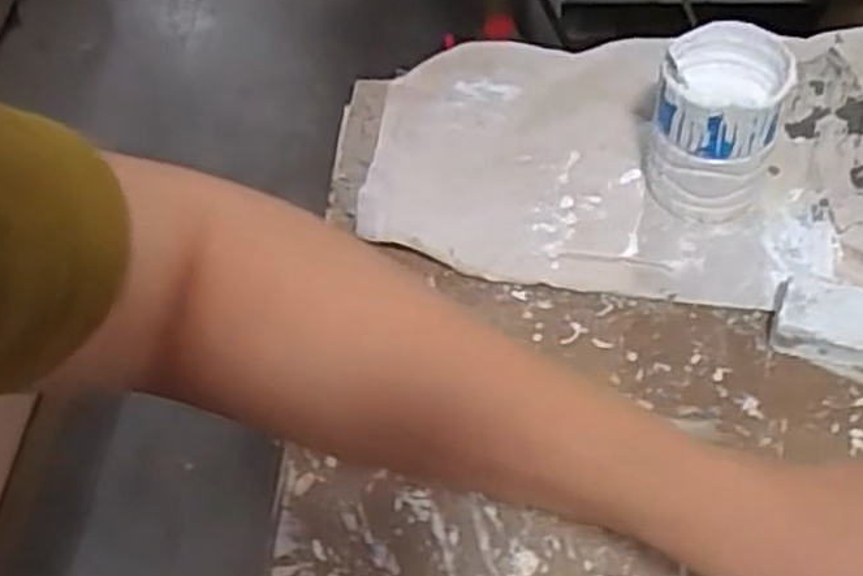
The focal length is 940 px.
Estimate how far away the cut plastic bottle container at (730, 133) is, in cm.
50.0
